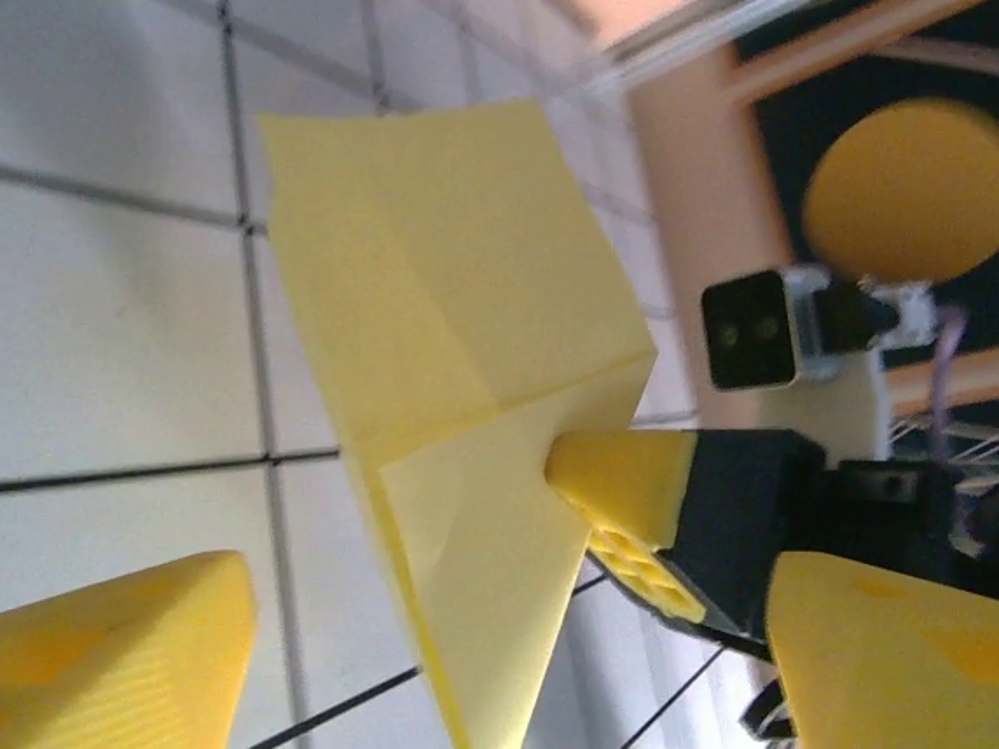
Q: How much do the fingers need to go left or right to get in line with the yellow paper at (472, 322)? Report lengths in cm. Reply in plain English.
A: I'd say 0.9 cm to the left.
Q: How far forward until the jaws are level with the yellow paper at (472, 322)? Report lengths in cm. Reply in plain English.
A: Around 11.0 cm to go.
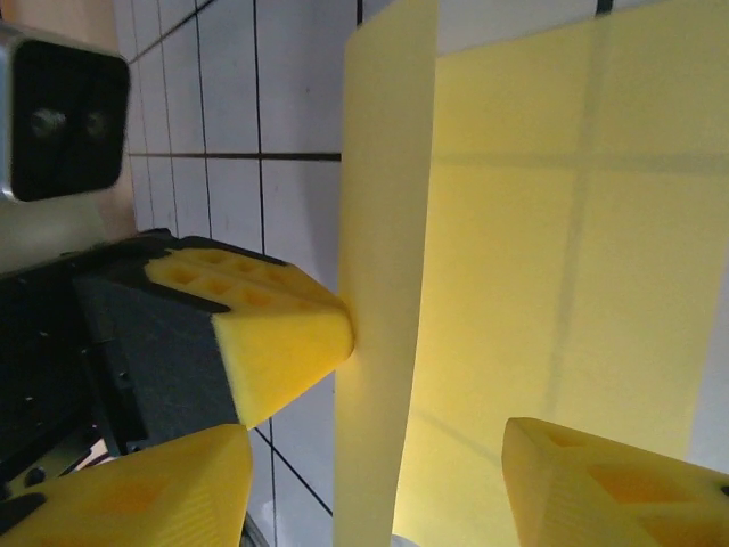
Q: How much do the fingers need to go left or right to get in line with the yellow paper at (565, 274)? Report lengths in cm. Reply in plain English.
A: I'd say 5.4 cm to the right.
Q: How far forward until the jaws are level with the yellow paper at (565, 274)? Report lengths in cm. Reply in plain English.
A: Around 4.5 cm to go.
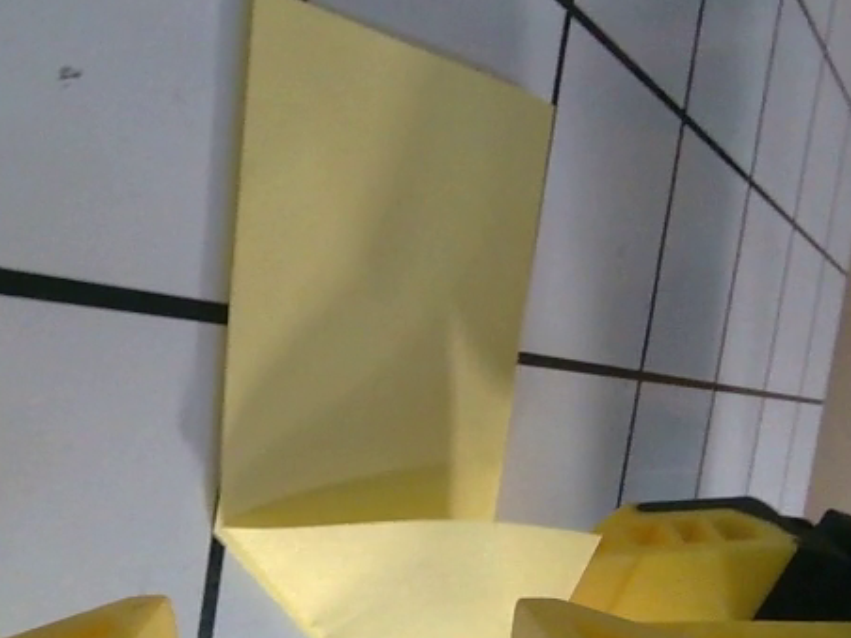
Q: How much do the fingers need to go left or right to get in line with the paper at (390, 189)? Report lengths in cm. Reply in plain English.
A: I'd say 1.1 cm to the right.
Q: How far forward until the jaws are level with the paper? Report lengths in cm. Reply in plain English.
A: Around 9.4 cm to go.
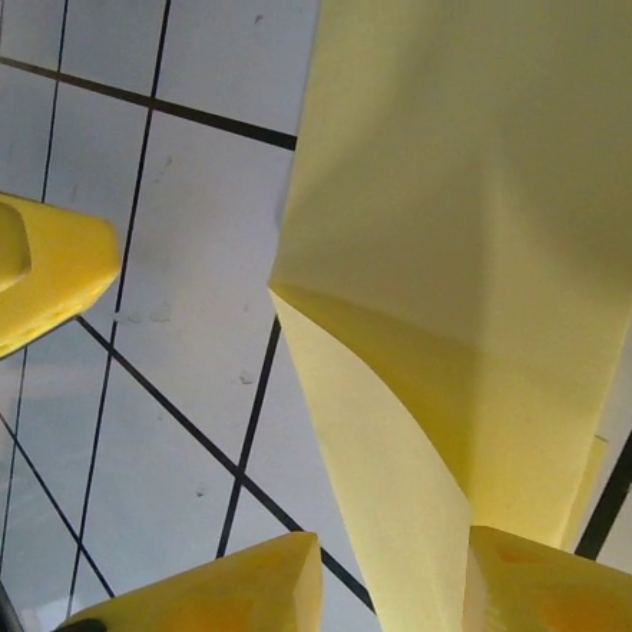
Q: How much do the fingers need to go left or right to get in line with the pale-yellow paper sheet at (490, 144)? Report lengths in cm. Reply in plain English.
A: I'd say 2.2 cm to the right.
Q: How far forward until the jaws are level with the pale-yellow paper sheet? Report lengths in cm. Reply in plain English.
A: Around 5.5 cm to go.
